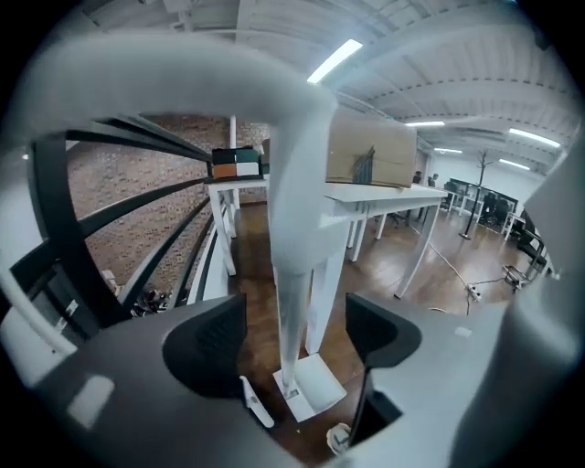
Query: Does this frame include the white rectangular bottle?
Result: no
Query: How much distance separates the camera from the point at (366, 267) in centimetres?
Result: 117.2 centimeters
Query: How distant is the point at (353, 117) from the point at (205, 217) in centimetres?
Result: 303.2 centimeters
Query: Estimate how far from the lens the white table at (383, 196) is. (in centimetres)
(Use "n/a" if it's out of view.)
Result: 22.4 centimeters
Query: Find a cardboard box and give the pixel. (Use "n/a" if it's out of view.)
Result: (370, 154)
